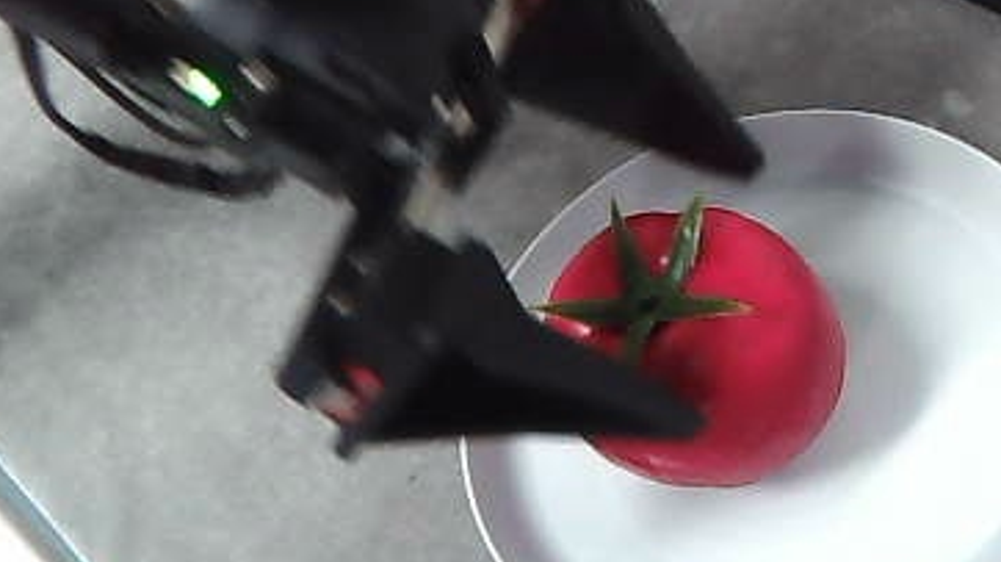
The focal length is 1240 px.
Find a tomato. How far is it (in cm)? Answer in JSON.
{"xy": [703, 300], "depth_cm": 33.0}
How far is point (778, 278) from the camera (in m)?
0.33
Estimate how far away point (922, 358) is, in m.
0.36
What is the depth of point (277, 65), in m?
0.24
